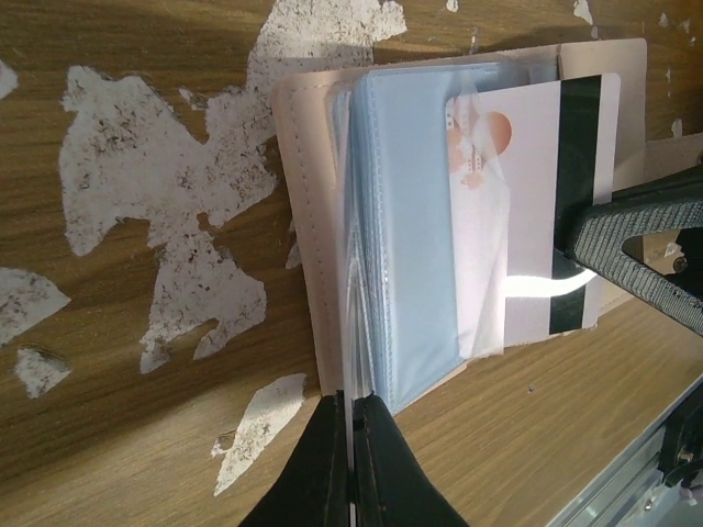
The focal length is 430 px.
Q1. is point (286, 400) behind point (688, 379) depth-wise
(yes/no)
A1. No.

Q2. is point (419, 149) behind point (138, 134) depth-wise
(yes/no)
A2. Yes.

Q3. is point (131, 180) behind point (587, 92) depth-wise
(yes/no)
A3. No.

